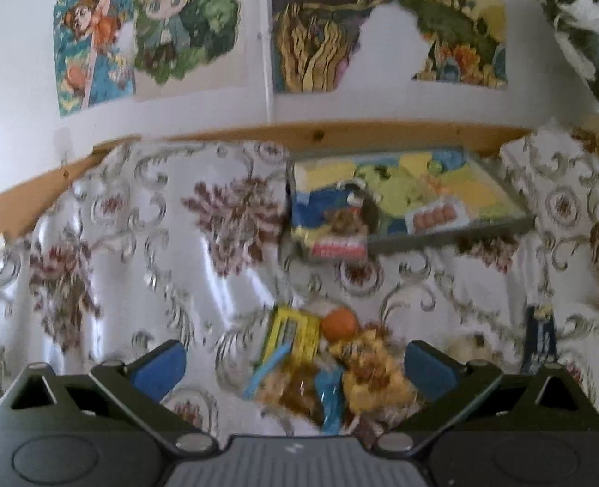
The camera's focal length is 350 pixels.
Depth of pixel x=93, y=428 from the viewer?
0.055 m
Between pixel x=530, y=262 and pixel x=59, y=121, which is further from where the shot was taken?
Pixel x=59, y=121
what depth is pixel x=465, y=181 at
0.546 m
